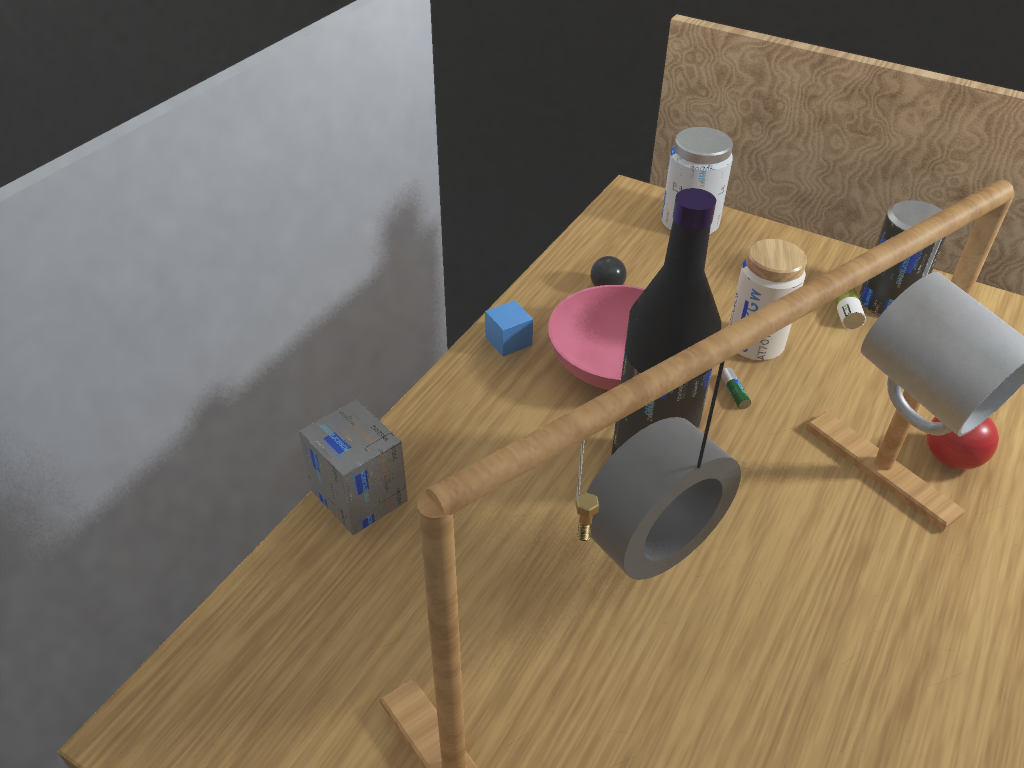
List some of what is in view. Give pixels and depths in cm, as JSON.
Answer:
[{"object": "block", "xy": [508, 328], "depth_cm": 97.4}, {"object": "box", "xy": [354, 466], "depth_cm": 77.0}]

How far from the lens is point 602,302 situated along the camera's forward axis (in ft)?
3.359

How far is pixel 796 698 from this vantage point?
0.711 metres

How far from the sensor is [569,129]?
2.893 metres

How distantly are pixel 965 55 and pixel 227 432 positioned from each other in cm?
319.2

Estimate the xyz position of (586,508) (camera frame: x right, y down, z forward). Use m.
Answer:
(0.043, 0.072, 0.530)

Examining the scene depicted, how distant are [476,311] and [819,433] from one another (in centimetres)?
138.9

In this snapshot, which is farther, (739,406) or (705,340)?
(739,406)

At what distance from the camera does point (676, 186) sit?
112.8 centimetres

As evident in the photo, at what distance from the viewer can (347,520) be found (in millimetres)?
811

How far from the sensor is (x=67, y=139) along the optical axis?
2810mm

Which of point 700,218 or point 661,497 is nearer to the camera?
point 661,497

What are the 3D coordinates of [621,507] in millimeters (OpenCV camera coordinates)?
(75, 84, 622)

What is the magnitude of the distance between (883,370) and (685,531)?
194mm

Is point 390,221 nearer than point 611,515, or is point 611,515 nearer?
point 611,515

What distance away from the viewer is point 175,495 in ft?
3.891

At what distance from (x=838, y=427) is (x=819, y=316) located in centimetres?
19.3

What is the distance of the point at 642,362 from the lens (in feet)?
2.469
